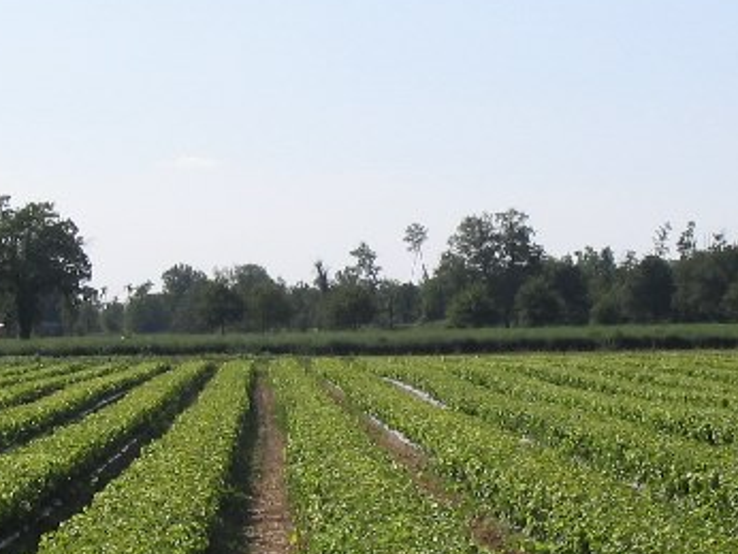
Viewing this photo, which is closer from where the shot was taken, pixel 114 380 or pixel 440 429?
pixel 440 429

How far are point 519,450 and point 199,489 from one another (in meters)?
6.35

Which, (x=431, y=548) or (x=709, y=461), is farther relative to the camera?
(x=709, y=461)

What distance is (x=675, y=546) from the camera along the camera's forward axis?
14.9 meters

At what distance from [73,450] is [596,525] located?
1375cm

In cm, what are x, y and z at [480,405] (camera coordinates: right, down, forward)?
(271, 312, 4034)

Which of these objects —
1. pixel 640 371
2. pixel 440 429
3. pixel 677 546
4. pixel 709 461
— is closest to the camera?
pixel 677 546

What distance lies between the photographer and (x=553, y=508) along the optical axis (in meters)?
19.4

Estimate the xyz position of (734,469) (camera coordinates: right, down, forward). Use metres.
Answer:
(4.80, 2.53, 21.80)

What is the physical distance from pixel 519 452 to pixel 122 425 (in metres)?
12.5

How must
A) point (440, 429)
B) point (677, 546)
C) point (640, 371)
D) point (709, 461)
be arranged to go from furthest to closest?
point (640, 371) → point (440, 429) → point (709, 461) → point (677, 546)

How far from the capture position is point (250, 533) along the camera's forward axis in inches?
903

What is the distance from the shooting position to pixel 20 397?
5052 centimetres

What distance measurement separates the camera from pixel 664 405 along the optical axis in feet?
124

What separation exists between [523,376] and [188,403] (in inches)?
484

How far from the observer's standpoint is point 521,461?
24054 mm

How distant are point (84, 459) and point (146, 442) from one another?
765cm

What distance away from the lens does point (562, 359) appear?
76.6 m

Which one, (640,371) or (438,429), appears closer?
(438,429)

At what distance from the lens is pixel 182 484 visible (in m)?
22.0

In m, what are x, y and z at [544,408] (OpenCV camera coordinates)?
(3.94, 2.94, 37.37)

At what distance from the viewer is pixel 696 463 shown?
76.4ft

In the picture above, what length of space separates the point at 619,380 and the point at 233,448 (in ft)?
73.9
